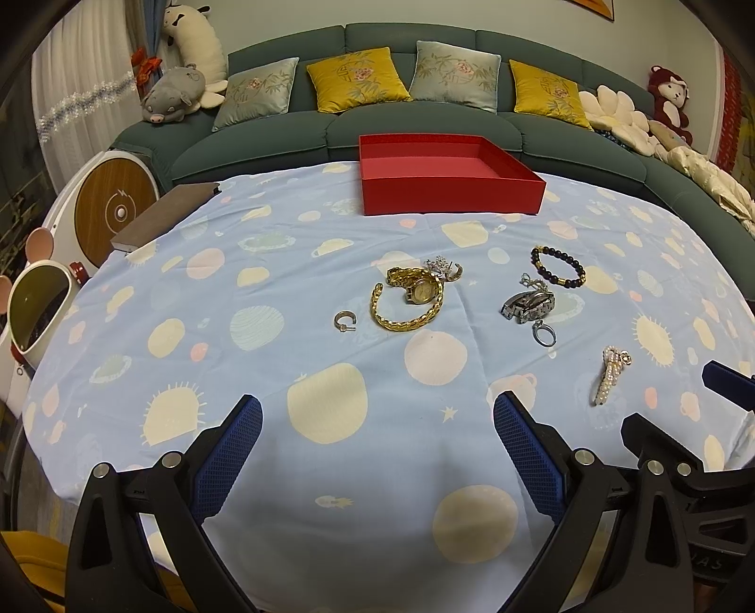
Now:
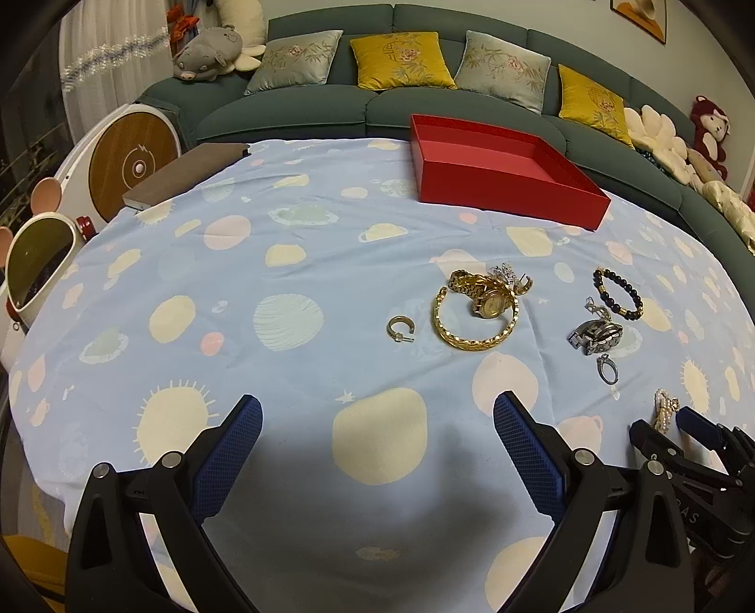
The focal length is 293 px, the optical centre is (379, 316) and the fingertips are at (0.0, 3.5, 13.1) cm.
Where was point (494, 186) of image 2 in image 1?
[432, 190]
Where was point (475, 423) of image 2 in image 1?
[409, 388]
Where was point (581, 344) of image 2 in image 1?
[513, 314]
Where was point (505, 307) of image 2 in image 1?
[435, 292]
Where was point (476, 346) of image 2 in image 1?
[406, 327]
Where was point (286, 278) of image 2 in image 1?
[253, 294]
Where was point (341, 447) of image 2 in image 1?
[297, 415]
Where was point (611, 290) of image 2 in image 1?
[548, 264]
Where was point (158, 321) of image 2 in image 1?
[155, 342]
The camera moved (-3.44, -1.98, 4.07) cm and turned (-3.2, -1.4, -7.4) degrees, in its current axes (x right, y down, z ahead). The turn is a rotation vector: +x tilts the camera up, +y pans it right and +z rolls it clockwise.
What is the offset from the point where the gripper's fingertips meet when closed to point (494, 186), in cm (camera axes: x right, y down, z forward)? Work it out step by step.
Same point in image 1: (432, 190)
Lens distortion: too large to triangulate
Estimated depth ~ 26.1 cm
Right of the camera ~ 11.8 cm
Down from the camera ~ -13.3 cm
Offset = (right, down, depth) - fingertips = (11.8, -13.3, 26.1) - (0.0, 3.5, 13.1) = (11.8, -16.8, 13.0) cm
Is that point where the fingertips would close? no
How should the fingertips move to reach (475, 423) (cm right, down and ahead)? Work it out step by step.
Same point in image 1: (409, 388)
Lens distortion: too large to triangulate
Estimated depth ~ 14.7 cm
Right of the camera ~ 5.3 cm
Down from the camera ~ 5.8 cm
Offset = (right, down, depth) - fingertips = (5.3, 5.8, 14.7) - (0.0, 3.5, 13.1) = (5.3, 2.3, 1.6) cm
Is that point where the fingertips would close? no
